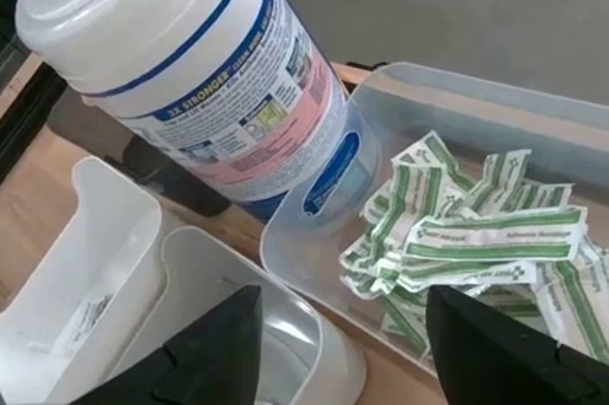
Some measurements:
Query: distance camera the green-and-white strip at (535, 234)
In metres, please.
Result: 0.211
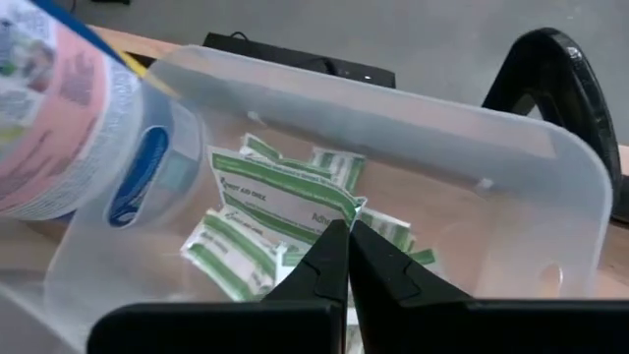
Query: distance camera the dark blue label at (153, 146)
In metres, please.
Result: 0.172
